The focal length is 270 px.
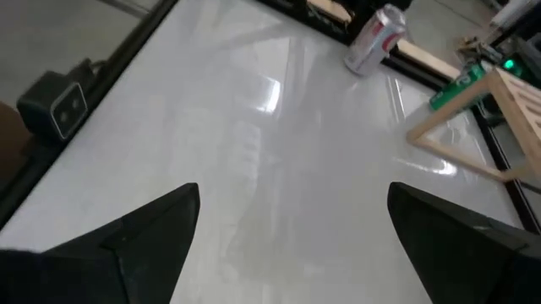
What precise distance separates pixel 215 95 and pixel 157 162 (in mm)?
131

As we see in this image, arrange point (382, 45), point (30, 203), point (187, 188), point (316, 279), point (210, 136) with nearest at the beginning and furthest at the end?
point (187, 188) < point (30, 203) < point (316, 279) < point (210, 136) < point (382, 45)

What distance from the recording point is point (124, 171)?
27.9 cm

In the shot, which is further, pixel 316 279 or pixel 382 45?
pixel 382 45

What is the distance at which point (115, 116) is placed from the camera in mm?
306

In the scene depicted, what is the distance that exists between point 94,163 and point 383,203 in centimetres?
36.8

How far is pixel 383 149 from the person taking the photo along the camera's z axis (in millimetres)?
465

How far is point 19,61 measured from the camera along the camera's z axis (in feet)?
3.690

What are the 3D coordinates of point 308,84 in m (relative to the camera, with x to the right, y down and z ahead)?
(0.069, -0.117, 0.479)

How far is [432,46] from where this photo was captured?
320.6cm

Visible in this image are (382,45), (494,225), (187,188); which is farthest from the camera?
(382,45)

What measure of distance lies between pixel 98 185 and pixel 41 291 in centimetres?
25.7

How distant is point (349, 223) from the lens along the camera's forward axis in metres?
0.355

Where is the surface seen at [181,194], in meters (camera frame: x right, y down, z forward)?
(-0.030, 0.014, 0.092)

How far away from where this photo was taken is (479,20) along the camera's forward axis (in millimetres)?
4665

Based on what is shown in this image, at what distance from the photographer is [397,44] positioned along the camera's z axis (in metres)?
0.689

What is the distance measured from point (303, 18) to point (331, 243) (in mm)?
468

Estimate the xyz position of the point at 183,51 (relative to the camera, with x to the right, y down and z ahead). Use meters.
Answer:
(-0.126, -0.149, 0.403)

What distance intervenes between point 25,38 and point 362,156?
1523mm

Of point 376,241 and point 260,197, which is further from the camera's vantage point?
point 376,241

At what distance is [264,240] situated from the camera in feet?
0.980

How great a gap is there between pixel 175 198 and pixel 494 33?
524.2 centimetres

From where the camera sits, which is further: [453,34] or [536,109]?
[453,34]
